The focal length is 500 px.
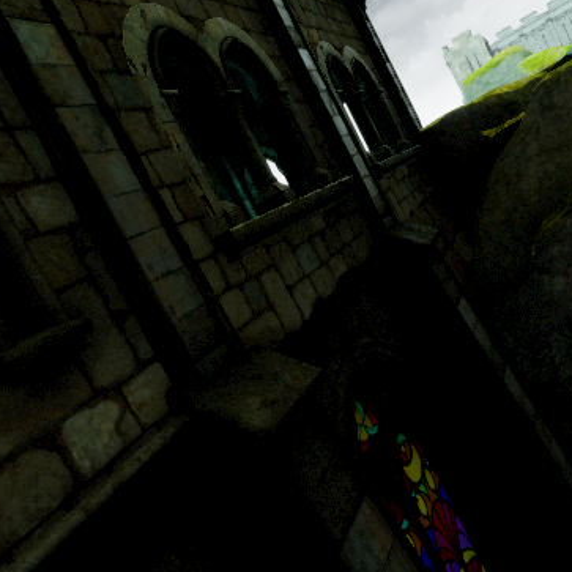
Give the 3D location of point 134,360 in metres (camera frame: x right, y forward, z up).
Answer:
(-0.88, 3.11, -0.42)

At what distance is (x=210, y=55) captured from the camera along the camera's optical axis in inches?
182

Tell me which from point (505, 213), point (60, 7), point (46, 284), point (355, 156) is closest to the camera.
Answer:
point (46, 284)

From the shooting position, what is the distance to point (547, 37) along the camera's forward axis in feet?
208

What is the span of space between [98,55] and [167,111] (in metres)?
0.60

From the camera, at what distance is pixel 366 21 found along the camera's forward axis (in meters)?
9.26

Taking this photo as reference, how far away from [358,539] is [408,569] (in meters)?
0.56

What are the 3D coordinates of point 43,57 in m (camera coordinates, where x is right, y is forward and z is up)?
(-1.50, 3.18, 1.44)

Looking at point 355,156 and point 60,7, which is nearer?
point 60,7

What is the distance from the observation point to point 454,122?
8.77 metres

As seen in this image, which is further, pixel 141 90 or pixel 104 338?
pixel 141 90

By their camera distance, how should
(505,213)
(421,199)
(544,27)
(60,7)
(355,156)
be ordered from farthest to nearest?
(544,27), (421,199), (505,213), (355,156), (60,7)

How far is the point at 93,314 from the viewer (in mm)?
2997

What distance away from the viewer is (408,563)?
143 inches

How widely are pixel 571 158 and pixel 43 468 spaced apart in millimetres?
7378

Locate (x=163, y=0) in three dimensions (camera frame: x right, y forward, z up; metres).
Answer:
(-1.07, 4.36, 2.53)

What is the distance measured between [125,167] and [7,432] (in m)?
1.74

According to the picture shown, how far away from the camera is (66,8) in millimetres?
3423

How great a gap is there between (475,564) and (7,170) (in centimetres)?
691

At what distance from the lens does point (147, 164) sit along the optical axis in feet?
11.6

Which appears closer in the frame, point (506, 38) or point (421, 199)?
point (421, 199)

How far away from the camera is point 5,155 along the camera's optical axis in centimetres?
289

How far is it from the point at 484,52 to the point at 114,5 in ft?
210
